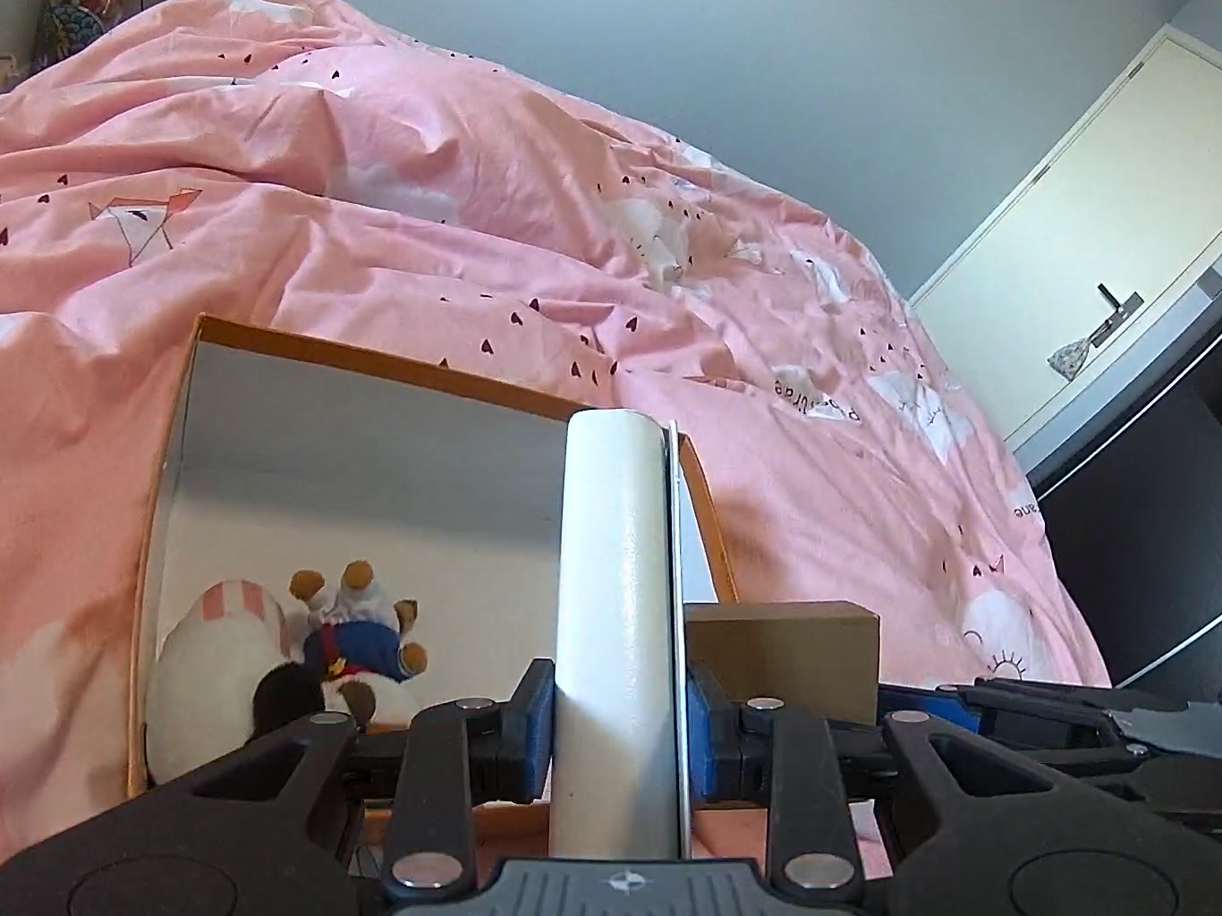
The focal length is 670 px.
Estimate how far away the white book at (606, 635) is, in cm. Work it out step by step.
Actual size ≈ 2.7 cm
Opposite edges: (556, 635), (683, 635)
Size in pixels = 683 - 556 = 127 px
Depth = focal length · actual size / size in pixels = 670 · 2.7 / 127 = 14.2 cm
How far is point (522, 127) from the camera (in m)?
0.615
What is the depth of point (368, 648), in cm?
29.4
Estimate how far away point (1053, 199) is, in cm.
195.0
